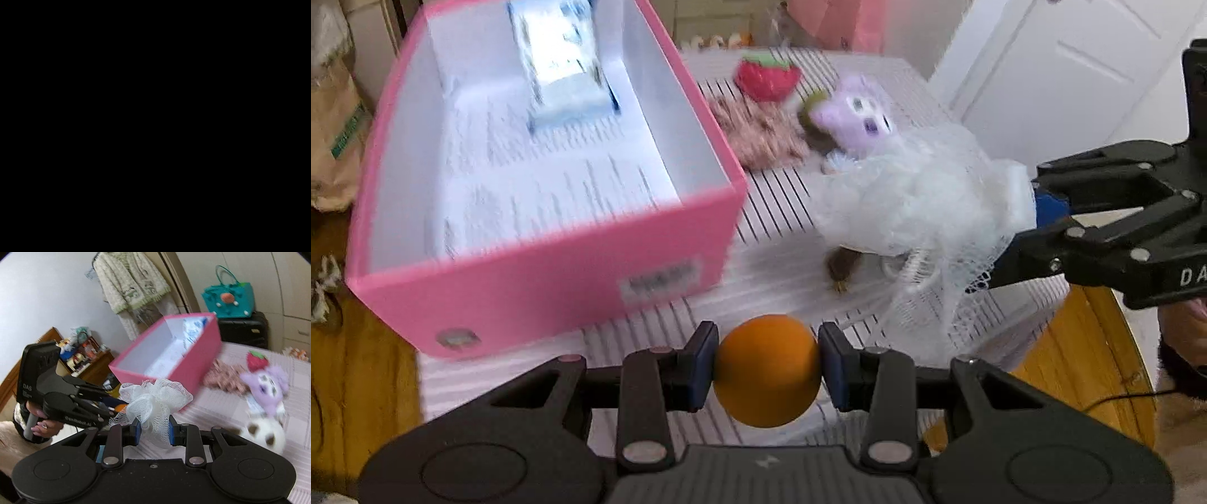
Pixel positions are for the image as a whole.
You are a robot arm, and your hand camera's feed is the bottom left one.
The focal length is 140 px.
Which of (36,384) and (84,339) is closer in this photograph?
(36,384)

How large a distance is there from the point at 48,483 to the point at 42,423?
0.186 metres

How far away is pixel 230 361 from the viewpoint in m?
0.357

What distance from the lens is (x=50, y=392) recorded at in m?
0.166

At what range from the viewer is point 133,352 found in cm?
42.9

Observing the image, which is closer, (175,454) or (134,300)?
(175,454)

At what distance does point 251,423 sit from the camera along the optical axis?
0.223 meters

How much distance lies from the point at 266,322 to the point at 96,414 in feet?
3.315

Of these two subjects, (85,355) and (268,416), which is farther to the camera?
(85,355)

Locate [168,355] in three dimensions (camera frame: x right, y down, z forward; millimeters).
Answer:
(50, -107, 491)

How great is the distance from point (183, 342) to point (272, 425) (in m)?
0.406

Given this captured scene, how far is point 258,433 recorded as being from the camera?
20.4 cm

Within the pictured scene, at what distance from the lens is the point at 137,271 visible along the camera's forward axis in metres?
0.925

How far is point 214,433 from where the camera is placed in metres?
0.082

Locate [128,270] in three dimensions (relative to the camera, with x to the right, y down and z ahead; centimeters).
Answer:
(-21.0, -96.2, 89.9)

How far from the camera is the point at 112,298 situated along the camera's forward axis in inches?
36.91

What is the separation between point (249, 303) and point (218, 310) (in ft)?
0.728
